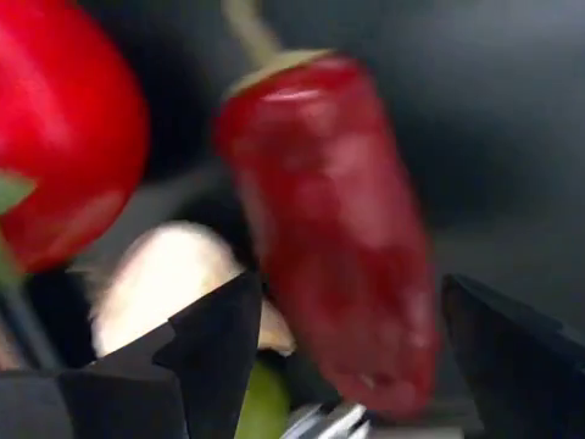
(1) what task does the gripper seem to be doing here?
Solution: Picking up produce
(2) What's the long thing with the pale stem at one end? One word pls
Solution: Pepper
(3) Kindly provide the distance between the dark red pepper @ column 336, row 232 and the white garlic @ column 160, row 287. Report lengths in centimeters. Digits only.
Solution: 5.3
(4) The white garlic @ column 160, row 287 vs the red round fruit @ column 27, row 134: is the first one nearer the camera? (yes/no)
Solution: No
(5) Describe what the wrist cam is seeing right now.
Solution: A dark red pepper with a pale stem sits between two black gripper fingers, over a dark surface. To its left are a shiny round red item with some green on it and a whitish, garlic-like piece, with something green and something shiny and metallic near the bottom. The image is fairly blurry.
